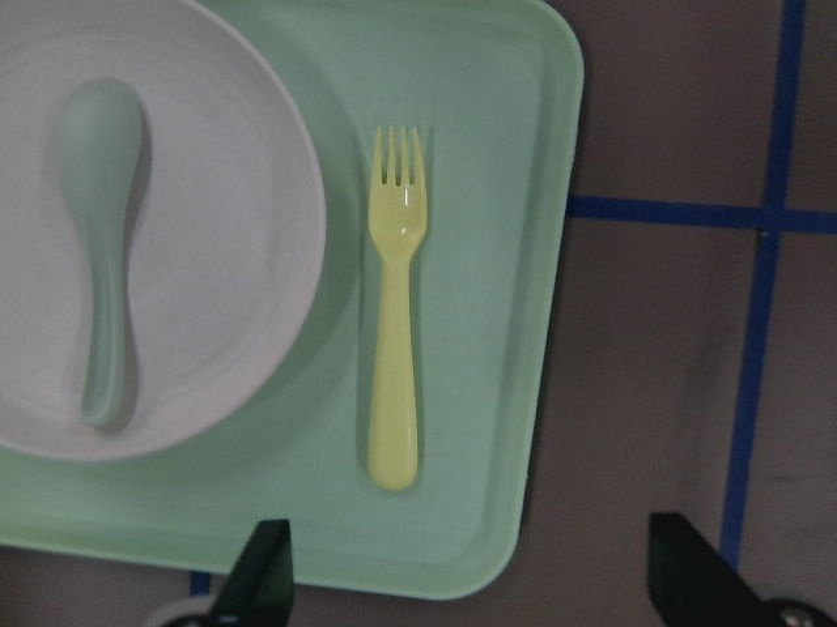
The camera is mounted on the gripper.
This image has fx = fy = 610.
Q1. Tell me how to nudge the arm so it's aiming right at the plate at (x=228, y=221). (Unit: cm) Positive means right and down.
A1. (-9.7, -8.8)

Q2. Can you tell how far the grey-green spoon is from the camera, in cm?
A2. 25.1

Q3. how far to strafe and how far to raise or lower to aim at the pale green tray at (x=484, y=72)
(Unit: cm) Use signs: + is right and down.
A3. (1.5, -15.2)

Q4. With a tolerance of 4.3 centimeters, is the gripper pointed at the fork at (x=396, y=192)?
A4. no

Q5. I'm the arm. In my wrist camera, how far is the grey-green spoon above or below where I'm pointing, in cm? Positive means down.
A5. -12.7

